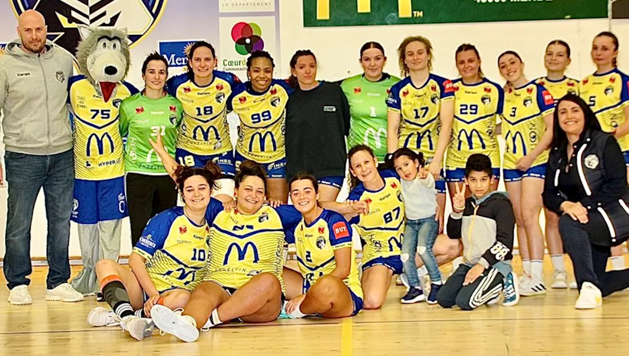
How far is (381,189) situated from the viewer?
4981 millimetres

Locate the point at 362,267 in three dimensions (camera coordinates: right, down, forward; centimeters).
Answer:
(31, 58, 508)

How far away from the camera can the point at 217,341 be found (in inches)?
152

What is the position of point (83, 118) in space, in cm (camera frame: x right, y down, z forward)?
(-162, -42, 544)

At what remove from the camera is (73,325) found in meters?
4.46

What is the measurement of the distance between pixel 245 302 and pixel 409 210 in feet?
4.67

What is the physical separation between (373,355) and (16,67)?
131 inches

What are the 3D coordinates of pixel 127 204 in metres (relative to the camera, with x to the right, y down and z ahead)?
(-1.32, 0.18, 5.48)

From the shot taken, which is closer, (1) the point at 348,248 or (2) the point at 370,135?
(1) the point at 348,248

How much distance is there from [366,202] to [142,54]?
311 centimetres

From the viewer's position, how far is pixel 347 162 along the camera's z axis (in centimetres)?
706

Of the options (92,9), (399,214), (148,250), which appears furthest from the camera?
(92,9)

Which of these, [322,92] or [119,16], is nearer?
[322,92]

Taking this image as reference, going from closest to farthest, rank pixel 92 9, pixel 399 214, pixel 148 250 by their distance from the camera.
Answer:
pixel 148 250 → pixel 399 214 → pixel 92 9

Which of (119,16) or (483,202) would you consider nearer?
(483,202)

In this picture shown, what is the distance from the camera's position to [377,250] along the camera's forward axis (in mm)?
4989

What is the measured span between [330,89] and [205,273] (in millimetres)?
1718

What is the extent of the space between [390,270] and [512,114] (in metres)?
1.48

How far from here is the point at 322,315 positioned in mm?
4454

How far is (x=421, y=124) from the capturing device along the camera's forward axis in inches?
216

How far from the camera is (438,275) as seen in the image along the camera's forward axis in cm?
499

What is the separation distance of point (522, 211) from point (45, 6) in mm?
4493

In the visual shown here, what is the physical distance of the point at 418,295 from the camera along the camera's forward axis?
4.96 m
